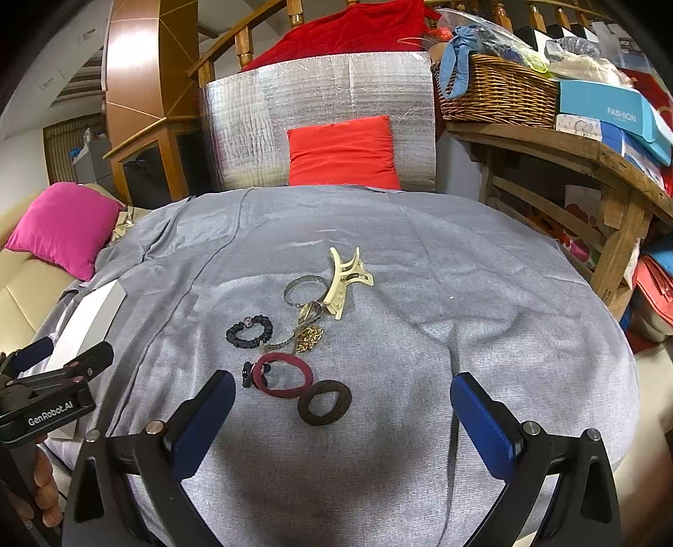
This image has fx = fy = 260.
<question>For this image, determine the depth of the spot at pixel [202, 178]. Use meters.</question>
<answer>approx. 0.976 meters</answer>
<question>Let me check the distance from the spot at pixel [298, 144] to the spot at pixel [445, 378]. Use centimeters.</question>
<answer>approx. 97.9 centimeters</answer>
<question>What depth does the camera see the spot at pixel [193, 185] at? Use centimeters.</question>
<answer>approx. 93.3 centimeters</answer>
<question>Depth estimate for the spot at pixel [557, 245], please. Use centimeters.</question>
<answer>approx. 43.2 centimeters</answer>
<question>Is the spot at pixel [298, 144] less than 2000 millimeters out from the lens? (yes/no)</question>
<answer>yes</answer>
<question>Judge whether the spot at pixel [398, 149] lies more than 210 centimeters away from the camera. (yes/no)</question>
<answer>no</answer>
